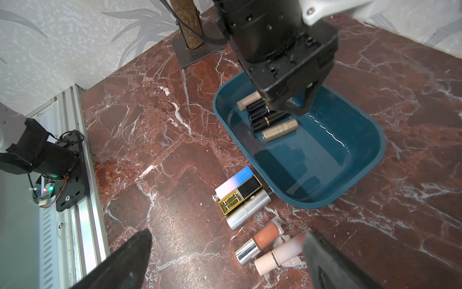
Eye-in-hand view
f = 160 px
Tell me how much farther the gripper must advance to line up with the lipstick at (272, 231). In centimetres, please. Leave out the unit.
9.7
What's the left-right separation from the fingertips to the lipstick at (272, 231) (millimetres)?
66 right
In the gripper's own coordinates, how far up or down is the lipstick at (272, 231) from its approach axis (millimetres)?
121 down
